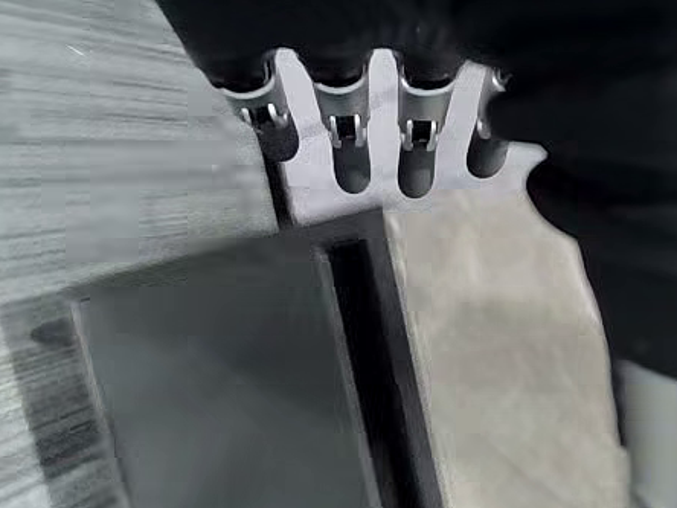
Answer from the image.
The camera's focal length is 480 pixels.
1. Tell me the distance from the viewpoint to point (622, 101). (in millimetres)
48
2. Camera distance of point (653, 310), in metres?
0.063
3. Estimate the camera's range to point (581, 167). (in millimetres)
60
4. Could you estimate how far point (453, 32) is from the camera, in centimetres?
6.6
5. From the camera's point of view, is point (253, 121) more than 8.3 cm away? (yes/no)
Yes
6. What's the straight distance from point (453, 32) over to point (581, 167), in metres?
0.026
